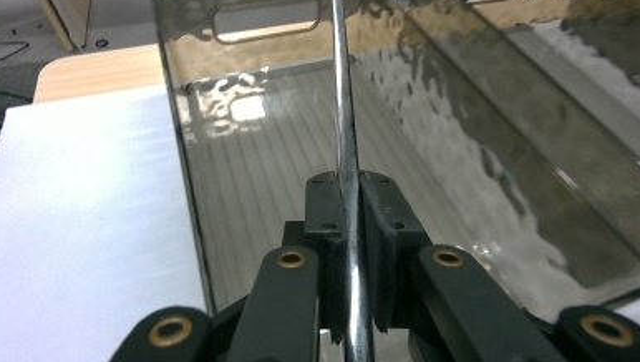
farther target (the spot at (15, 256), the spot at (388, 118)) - the spot at (388, 118)
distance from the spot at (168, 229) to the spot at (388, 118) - 6.8 inches
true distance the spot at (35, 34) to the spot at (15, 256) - 67.5 inches
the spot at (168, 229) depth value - 8.4 inches
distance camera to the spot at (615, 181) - 6.7 inches
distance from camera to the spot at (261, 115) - 10.7 inches
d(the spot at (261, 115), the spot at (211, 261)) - 4.8 inches
